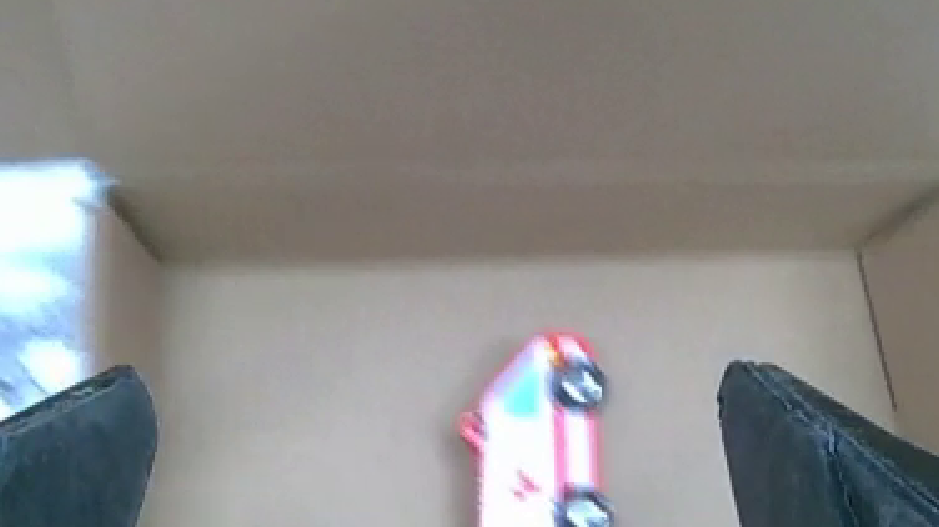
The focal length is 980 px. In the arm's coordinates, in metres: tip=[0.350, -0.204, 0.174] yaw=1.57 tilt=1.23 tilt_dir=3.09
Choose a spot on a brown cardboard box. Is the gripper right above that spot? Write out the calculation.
Brown cardboard box: at (470, 3)
Going straight down, the gripper lands at: (374, 506)
Gap right in the image ≈ 0.010 m
Gap up in the image ≈ 0.091 m
Image right, in the arm's axes = (cos(yaw), sin(yaw)) = (cos(1.57), sin(1.57)) = (0.001, 1.000)
Image up, in the arm's axes = (-sin(yaw), cos(yaw)) = (-1.000, 0.001)
Move = gap right · image right + gap up · image up = 0.010 · (0.001, 1.000) + 0.091 · (-1.000, 0.001) = (-0.091, 0.010) m
New position = tip + move = (0.350, -0.204) + (-0.091, 0.010) = (0.259, -0.194) m
Length of the move = √((-0.091)² + 0.010²) = 0.092 m
Lined up (within 0.02 m)? 0.092 ≥ 0.02, so no
